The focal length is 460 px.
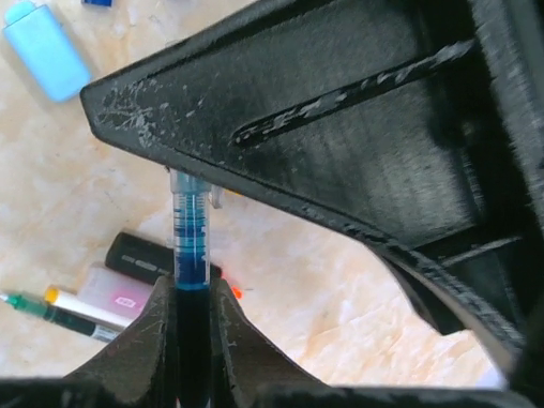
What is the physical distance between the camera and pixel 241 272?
1.074 ft

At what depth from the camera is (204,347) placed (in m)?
0.117

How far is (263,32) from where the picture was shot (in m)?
0.101

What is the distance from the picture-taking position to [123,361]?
0.258ft

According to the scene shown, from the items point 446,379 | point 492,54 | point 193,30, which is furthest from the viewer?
point 446,379

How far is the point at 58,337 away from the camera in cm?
27.7

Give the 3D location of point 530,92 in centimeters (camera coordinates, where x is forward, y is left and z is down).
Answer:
(9.0, -4.6, -2.0)

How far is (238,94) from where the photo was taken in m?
0.103

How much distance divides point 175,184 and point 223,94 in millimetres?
29

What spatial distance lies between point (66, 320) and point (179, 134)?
21.4cm

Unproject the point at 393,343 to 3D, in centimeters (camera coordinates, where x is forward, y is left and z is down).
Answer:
(44.9, -11.3, 13.2)

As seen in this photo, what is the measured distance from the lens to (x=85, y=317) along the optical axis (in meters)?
0.276

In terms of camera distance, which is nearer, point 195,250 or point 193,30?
point 195,250

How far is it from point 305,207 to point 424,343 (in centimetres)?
41.8

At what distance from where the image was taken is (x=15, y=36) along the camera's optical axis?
0.194 metres

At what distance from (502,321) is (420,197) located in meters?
0.031

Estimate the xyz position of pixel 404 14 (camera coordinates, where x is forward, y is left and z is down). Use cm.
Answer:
(10.1, -2.7, -3.9)

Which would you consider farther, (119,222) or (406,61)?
(119,222)

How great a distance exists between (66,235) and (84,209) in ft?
0.060

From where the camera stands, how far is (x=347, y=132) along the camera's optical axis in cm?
10.4

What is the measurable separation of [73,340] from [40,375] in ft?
0.108

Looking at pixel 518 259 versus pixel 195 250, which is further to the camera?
pixel 195 250

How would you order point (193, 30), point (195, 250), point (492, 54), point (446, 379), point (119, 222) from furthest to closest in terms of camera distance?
1. point (446, 379)
2. point (119, 222)
3. point (193, 30)
4. point (195, 250)
5. point (492, 54)
